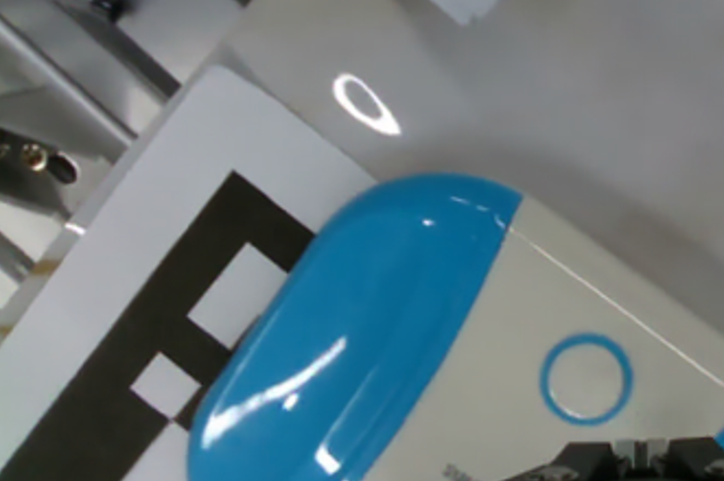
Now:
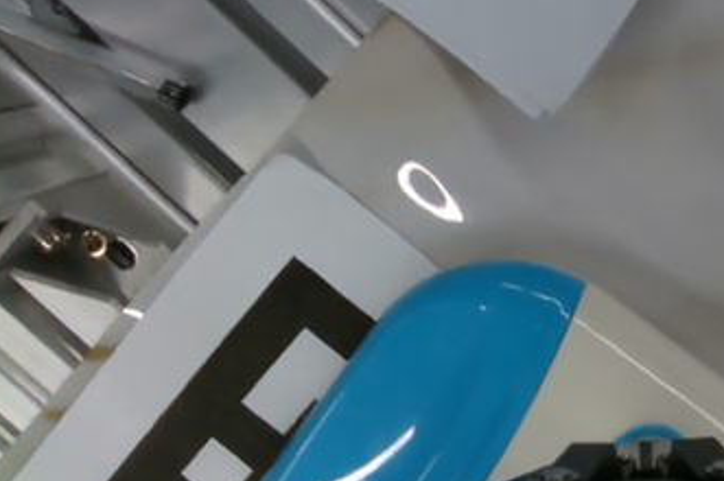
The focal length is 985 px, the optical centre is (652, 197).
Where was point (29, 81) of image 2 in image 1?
out of view
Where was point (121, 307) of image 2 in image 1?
[63, 221]
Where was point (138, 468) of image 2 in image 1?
[88, 384]
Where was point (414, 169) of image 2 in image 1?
[349, 81]
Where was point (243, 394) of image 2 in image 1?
[188, 309]
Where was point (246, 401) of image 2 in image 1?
[191, 315]
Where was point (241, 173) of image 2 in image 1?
[177, 86]
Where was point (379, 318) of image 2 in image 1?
[318, 231]
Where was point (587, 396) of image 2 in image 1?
[520, 305]
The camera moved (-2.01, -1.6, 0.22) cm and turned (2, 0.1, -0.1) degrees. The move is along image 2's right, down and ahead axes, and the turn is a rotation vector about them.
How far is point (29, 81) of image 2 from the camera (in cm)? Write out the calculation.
Same point in image 1: out of view, so can't triangulate
Estimated depth ≈ 29.6 cm
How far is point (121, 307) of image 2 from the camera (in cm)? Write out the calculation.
Same point in image 1: (63, 221)
Lens distortion: small
Corrected for the turn = (63, 221) rotated by (-2, -0.1, 0.1) degrees = (60, 254)
Disparity in x = 60 - 121 = -61 px
Pixels from centre = 60 - 652 = -592 px
Depth = (focal length × move right - pixels from centre × move ahead) / disparity = (985 × (-2.01) - (-592) × 0.22) / (-61) = (-1979.85 - (-130.24)) / (-61) = -1849.61 / (-61) = 30.3 cm
